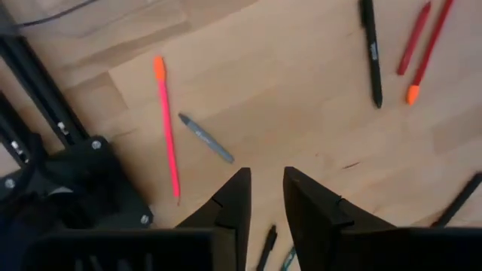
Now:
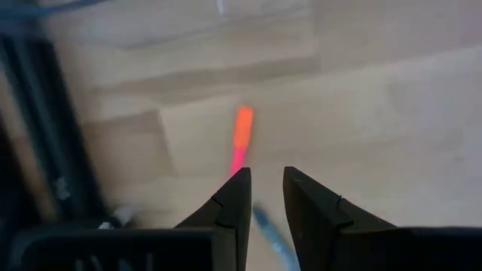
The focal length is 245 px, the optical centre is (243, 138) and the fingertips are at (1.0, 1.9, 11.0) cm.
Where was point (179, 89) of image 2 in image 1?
[116, 56]
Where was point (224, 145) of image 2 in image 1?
[151, 82]
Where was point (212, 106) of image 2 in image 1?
[138, 61]
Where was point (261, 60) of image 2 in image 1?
[158, 29]
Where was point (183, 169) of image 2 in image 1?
[132, 104]
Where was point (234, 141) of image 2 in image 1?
[156, 78]
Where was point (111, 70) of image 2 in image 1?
[72, 52]
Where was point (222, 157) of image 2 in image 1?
[152, 90]
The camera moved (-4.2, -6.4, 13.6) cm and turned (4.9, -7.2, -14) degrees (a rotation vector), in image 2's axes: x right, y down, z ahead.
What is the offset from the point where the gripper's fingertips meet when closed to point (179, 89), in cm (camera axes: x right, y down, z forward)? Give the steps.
In image 1: (116, 56)
Lens distortion: small, but the parallax is too slight for a reliable depth
Estimated depth ~ 15.9 cm
Right of the camera = (x - centre x) * depth / focal length = (179 - 243) * 15.9 / 245 = -4.2 cm
Down from the camera = (y - centre y) * depth / focal length = (89 - 138) * 15.9 / 245 = -3.2 cm
From the fingertips = (right, down, depth) - fingertips = (-4.2, -3.2, 15.9) - (1.0, 1.9, 11.0) = (-5.2, -5.1, 4.9) cm
Would the fingertips close on that exact spot? no
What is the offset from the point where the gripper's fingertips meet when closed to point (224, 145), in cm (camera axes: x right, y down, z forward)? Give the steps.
In image 1: (151, 82)
Lens distortion: small
With the camera's turn undone = (151, 82) rotated by (-4.9, 7.2, 14) degrees = (199, 89)
Disparity in y = 89 - 145 = -56 px
Pixels from centre = 89 - 138 = -49 px
Depth = (focal length * move down - pixels from centre * move ahead) / disparity = (245 * (-6.4) - (-49) * 13.6) / (-56) = (-1568 - (-666.4)) / (-56) = -901.6 / (-56) = 16.1 cm
Right of the camera = (x - centre x) * depth / focal length = (224 - 243) * 16.1 / 245 = -1.2 cm
Down from the camera = (y - centre y) * depth / focal length = (145 - 138) * 16.1 / 245 = 0.5 cm
From the fingertips = (right, down, depth) - fingertips = (-1.2, 0.5, 16.1) - (1.0, 1.9, 11.0) = (-2.2, -1.4, 5.1) cm
Would the fingertips close on that exact spot? no
